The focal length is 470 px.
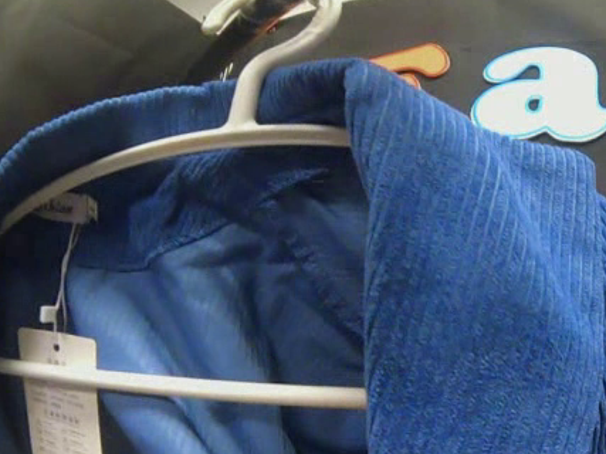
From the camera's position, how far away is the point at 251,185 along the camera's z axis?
187 millimetres

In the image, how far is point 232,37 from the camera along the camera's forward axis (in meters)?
0.214

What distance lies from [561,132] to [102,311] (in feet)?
2.369

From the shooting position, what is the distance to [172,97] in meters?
0.187

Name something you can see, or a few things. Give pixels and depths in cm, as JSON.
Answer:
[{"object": "jacket", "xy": [510, 342], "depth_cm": 10.2}]

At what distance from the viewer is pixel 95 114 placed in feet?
0.577

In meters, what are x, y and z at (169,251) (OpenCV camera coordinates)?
(-0.059, 0.009, 0.194)

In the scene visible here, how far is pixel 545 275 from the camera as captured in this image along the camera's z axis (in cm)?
10.8

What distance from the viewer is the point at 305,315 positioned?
7.16 inches

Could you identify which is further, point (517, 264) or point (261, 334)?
point (261, 334)

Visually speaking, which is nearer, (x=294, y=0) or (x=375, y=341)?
(x=375, y=341)

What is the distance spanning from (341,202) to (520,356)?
101 millimetres

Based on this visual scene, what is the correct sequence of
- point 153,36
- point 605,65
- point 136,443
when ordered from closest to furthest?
point 136,443 < point 605,65 < point 153,36

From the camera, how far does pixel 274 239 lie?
0.190m

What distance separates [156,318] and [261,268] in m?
0.052

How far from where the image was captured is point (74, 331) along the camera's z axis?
18.4cm

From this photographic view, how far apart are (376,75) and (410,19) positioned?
37.60 inches

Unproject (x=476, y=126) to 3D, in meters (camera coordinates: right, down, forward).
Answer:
(0.051, -0.038, 0.133)
